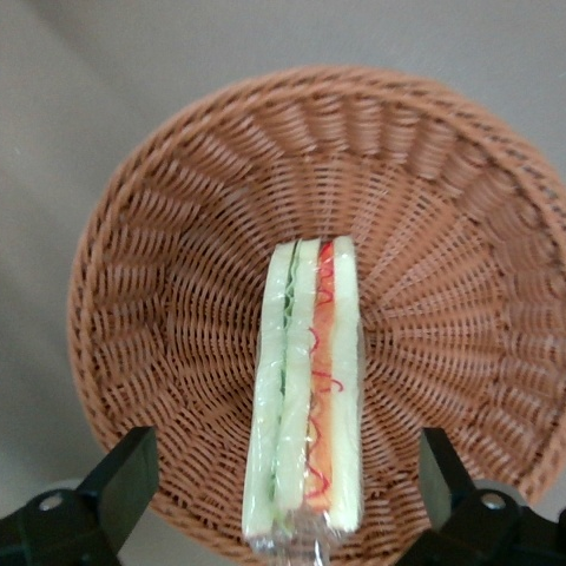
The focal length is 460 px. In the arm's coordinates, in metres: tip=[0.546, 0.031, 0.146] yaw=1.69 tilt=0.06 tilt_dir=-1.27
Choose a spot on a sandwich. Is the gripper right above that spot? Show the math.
Sandwich: at (305, 394)
Going straight down, the gripper lands at: (307, 378)
Offset right in the picture ≈ 0.000 m
Offset up in the picture ≈ -0.007 m
Picture right, in the arm's axes = (cos(yaw), sin(yaw)) = (cos(1.69), sin(1.69)) = (-0.119, 0.993)
Picture up, in the arm's axes = (-sin(yaw), cos(yaw)) = (-0.993, -0.119)
Move = offset right × picture right + offset up × picture up = 0.000 × (-0.119, 0.993) + (-0.007) × (-0.993, -0.119) = (0.007, 0.001) m
Goal = tip + move = (0.546, 0.031) + (0.007, 0.001) = (0.553, 0.032) m
Distance to move = √(0.007² + 0.001²) = 0.007 m
Lined up (within 0.02 m)? 0.007 < 0.02, so yes
